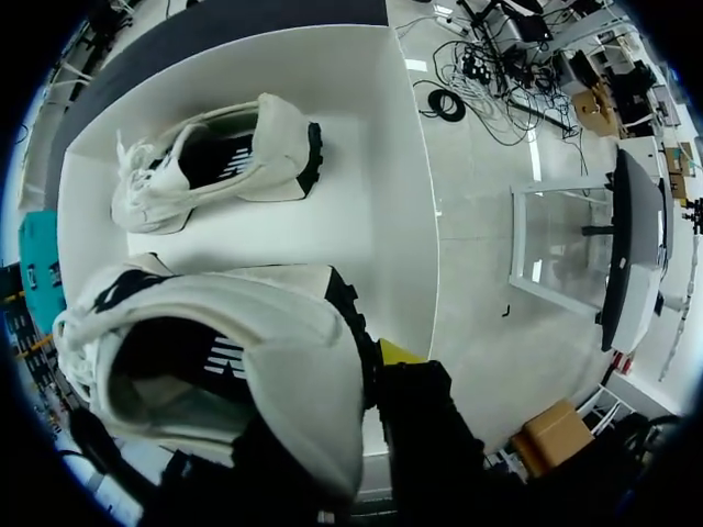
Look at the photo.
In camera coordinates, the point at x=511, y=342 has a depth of 1.193 m.
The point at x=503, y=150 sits 1.007 m from the camera.
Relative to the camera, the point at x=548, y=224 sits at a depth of 1.028 m.
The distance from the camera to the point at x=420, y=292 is 0.131 m.
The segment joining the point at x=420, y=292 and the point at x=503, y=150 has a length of 1.310 m.
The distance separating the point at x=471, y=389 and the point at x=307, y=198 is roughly 1.595 m.
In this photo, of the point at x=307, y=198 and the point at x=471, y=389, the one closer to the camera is the point at x=307, y=198.
